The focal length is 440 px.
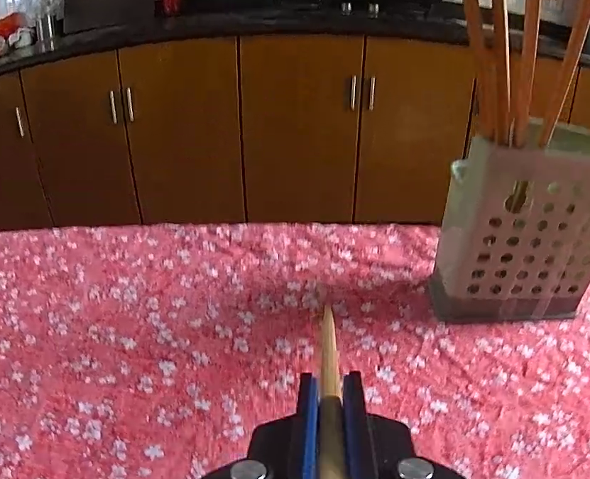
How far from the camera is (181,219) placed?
1.56 metres

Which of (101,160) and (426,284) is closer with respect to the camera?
(426,284)

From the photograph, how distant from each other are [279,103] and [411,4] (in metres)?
0.64

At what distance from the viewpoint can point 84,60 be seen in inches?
48.02

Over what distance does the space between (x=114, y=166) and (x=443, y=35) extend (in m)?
1.18

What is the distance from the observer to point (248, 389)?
10.42 inches

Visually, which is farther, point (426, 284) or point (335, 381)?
point (426, 284)

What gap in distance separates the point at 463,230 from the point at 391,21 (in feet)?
4.06

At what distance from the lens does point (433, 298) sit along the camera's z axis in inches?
13.14

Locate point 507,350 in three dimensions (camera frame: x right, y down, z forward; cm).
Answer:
(15.7, 8.1, 28.8)

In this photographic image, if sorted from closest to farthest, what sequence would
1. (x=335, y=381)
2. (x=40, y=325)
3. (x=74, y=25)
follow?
1. (x=335, y=381)
2. (x=40, y=325)
3. (x=74, y=25)

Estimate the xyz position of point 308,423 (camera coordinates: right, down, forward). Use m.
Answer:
(0.003, 0.042, 0.094)

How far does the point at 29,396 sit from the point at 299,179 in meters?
1.31

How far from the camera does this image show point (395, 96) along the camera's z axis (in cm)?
134.9

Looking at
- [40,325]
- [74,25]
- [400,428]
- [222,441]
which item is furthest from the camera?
[74,25]

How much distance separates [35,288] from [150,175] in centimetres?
117.2

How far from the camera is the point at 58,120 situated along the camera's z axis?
4.331 ft

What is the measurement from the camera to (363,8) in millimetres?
1391

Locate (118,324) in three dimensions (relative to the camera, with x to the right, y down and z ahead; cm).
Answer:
(-13.8, 6.3, 31.5)

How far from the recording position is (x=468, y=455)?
21.7cm

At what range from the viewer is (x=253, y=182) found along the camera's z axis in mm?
1499

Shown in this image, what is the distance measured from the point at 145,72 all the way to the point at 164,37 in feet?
0.41

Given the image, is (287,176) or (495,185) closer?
(495,185)
